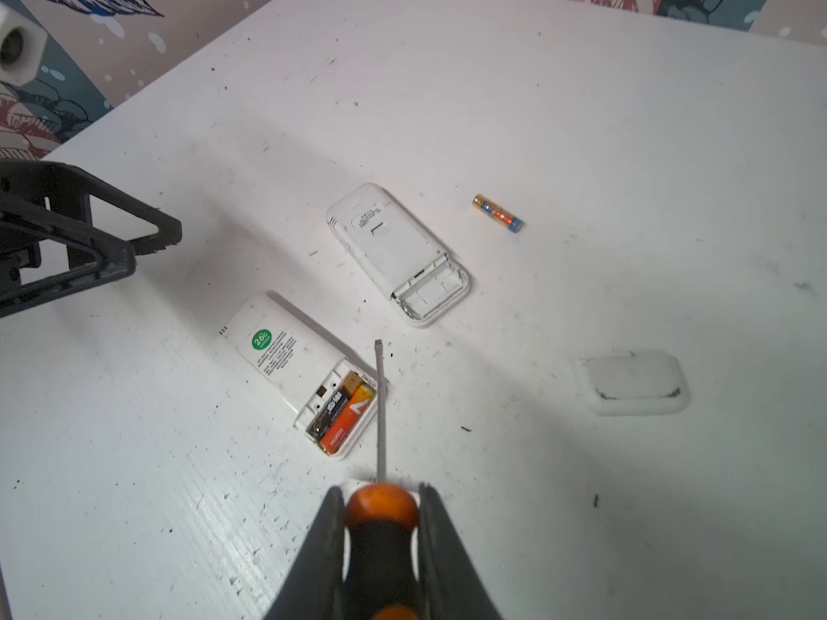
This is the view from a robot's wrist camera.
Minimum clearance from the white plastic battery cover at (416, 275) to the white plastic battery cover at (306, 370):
4.6 cm
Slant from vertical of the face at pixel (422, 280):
56°
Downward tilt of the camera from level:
61°
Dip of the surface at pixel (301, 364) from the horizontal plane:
1°
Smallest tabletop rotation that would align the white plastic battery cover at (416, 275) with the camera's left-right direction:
52°
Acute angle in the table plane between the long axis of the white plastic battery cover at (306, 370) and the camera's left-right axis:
41°
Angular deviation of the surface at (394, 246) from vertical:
89°
